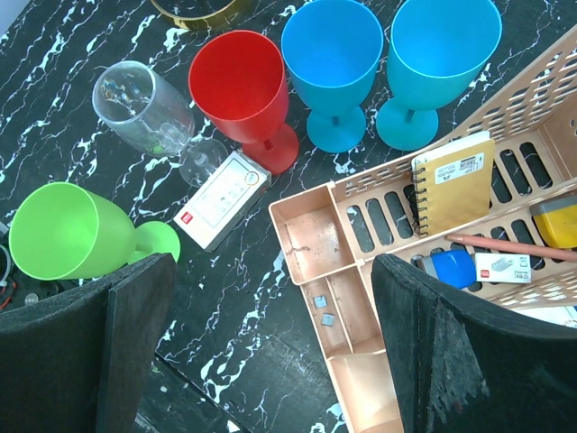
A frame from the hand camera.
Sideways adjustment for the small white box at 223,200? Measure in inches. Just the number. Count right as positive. -2.6
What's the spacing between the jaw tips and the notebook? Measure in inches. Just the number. 10.6
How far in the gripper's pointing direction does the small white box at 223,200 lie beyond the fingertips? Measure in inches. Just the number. 7.9
